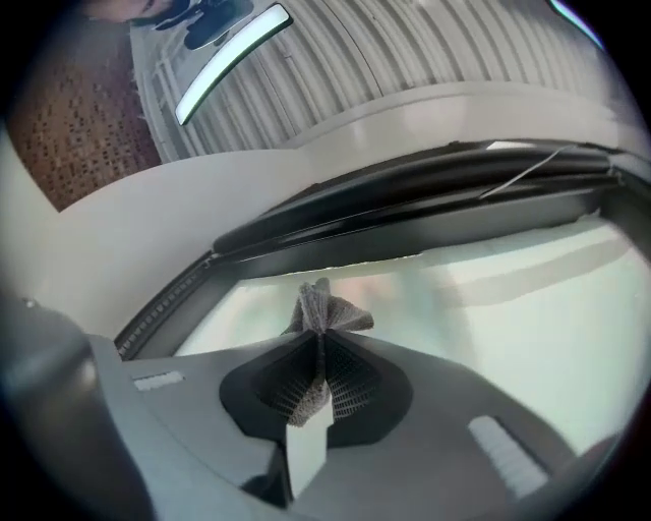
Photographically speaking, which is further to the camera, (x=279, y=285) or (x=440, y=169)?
(x=279, y=285)

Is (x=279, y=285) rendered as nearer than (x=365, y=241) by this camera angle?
No

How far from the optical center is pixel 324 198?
0.199 m

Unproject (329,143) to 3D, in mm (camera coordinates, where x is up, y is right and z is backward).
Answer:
(737, 38, -870)

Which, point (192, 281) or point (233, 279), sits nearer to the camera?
point (192, 281)

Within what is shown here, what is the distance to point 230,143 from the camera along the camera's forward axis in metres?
1.291

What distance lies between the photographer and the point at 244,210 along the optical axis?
51.3 cm

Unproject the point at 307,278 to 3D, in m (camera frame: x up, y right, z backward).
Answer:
(-0.036, -0.026, -0.258)

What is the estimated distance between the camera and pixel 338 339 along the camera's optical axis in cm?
9.0

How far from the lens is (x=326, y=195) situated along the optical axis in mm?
200

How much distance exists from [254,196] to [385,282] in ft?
1.924

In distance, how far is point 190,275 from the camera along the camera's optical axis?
24.8 cm

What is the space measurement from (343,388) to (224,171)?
25.03 inches

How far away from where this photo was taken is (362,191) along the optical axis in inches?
6.90

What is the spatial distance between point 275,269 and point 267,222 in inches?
3.43

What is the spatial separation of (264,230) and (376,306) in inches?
7.83

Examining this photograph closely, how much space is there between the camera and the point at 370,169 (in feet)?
2.868
